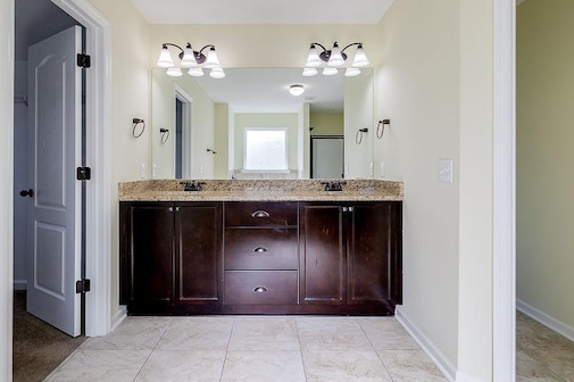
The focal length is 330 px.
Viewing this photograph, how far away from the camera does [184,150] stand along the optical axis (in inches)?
118

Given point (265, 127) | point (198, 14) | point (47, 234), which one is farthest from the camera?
point (265, 127)

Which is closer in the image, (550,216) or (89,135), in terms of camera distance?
(89,135)

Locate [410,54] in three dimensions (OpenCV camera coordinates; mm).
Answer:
(859, -963, 2303)

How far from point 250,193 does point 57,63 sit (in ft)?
5.63

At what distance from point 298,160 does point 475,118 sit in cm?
163

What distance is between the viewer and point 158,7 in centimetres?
253

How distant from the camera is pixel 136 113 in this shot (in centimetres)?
261

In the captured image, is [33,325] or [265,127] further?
[265,127]

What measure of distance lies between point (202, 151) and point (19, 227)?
76.3 inches

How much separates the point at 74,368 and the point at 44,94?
71.1 inches

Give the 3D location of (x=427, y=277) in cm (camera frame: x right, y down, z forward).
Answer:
(88, 54, 216)

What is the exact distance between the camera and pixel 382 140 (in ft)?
9.46

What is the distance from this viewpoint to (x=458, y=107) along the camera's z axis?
1720 millimetres

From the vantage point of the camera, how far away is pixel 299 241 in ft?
8.24

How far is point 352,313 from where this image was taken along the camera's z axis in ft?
8.55

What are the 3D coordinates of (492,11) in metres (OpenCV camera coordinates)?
(0.98, -0.86, 1.60)

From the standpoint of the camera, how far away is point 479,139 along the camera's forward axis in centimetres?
166

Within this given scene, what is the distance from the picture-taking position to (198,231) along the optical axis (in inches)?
96.6

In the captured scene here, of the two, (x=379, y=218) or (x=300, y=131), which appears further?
(x=300, y=131)

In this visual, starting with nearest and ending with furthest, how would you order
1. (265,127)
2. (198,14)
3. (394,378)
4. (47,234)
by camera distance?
(394,378) → (47,234) → (198,14) → (265,127)

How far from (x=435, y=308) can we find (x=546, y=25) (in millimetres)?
2207

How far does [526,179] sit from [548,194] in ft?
0.70
